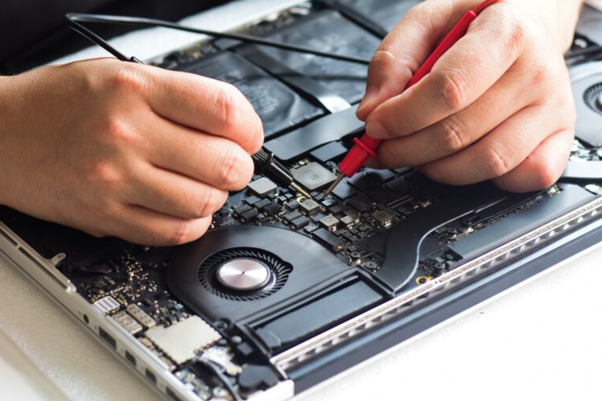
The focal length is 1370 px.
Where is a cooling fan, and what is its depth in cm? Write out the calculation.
Location: (248, 270)
Endpoints: (166, 279), (343, 262)
Size in the image = √((343 − 166)² + (279 − 262)²) = 178 px
Actual size ≈ 6.1 cm
Distance from the camera = focal length × actual size ÷ size in the image = 1370 × 6.1 ÷ 178 = 46.9 cm
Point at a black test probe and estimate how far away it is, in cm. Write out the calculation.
Location: (263, 153)
Endpoints: (67, 14), (309, 195)
Size in the image = √((309 − 67)² + (195 − 14)²) = 302 px
Actual size ≈ 11.1 cm
Distance from the camera = focal length × actual size ÷ size in the image = 1370 × 11.1 ÷ 302 = 50.4 cm
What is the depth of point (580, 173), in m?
0.516
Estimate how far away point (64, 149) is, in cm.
48.3
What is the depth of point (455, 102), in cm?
49.9
